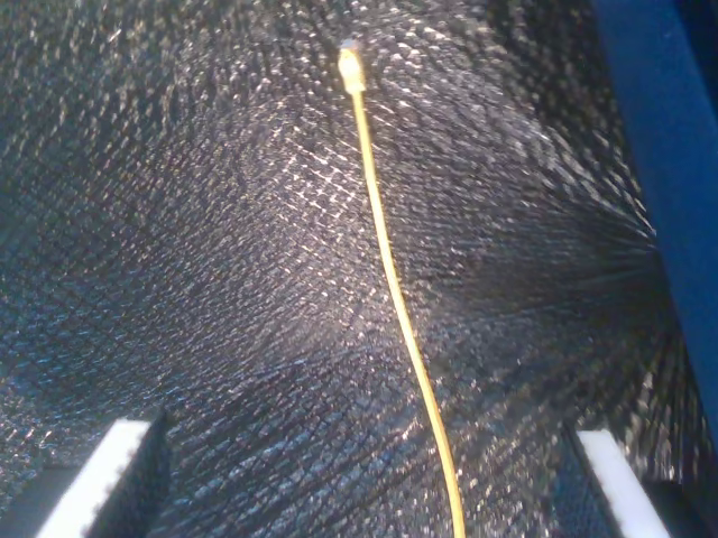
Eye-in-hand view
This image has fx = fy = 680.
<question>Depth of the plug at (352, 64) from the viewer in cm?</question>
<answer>about 45.0cm</answer>
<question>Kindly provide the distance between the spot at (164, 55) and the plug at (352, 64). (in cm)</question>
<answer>about 12.2cm</answer>
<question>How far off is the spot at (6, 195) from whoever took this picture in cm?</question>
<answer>about 42.6cm</answer>
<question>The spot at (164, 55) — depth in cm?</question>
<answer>about 44.7cm</answer>
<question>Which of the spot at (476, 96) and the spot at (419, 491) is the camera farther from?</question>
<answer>the spot at (476, 96)</answer>
